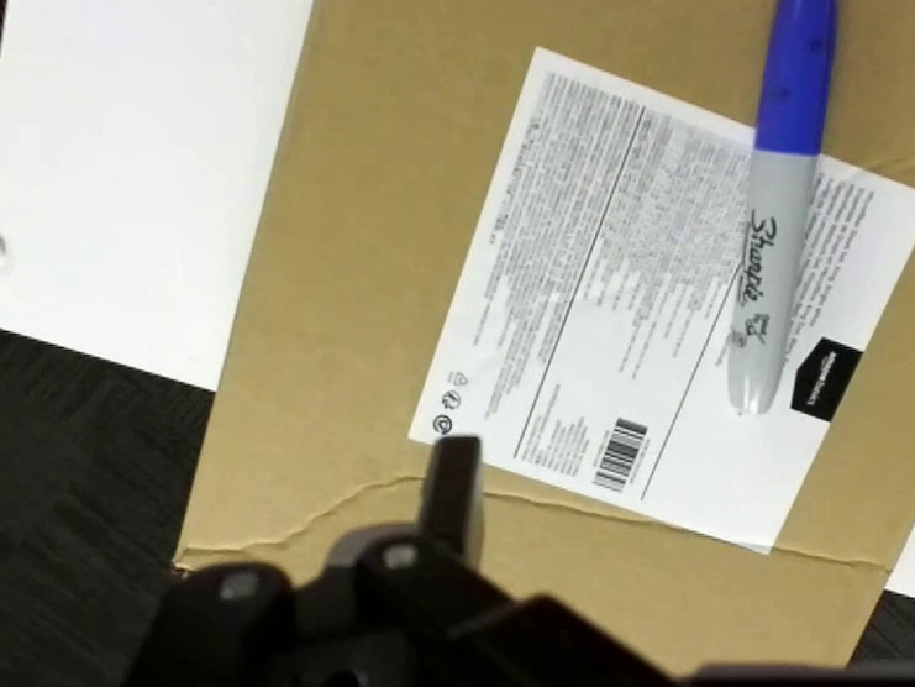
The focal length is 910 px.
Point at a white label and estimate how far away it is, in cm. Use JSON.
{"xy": [615, 299], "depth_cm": 30.6}
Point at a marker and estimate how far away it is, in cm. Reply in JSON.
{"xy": [782, 211], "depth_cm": 28.0}
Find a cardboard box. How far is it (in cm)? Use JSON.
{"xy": [317, 323], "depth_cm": 30.5}
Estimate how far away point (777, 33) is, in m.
0.27
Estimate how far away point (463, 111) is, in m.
0.29
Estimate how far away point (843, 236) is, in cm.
30.0
